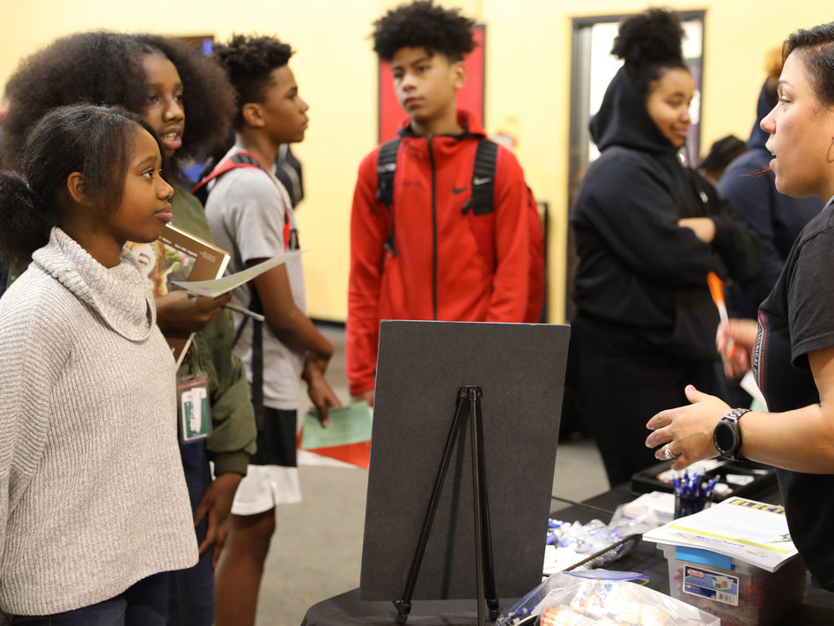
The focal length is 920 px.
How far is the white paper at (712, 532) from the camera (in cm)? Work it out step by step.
Edges: (666, 523), (794, 555)
Actual size ~ 20.0 cm
Size in the image = sqrt((794 - 666)**2 + (555 - 523)**2) = 132 px
Distance = focal length * actual size / size in the image = 920 * 20.0 / 132 = 139.4 cm
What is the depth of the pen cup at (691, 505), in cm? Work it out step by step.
Edges: (674, 502), (708, 502)
Actual size ~ 6.3 cm
Size in the image = 708 - 674 = 34 px
Distance = focal length * actual size / size in the image = 920 * 6.3 / 34 = 170.5 cm
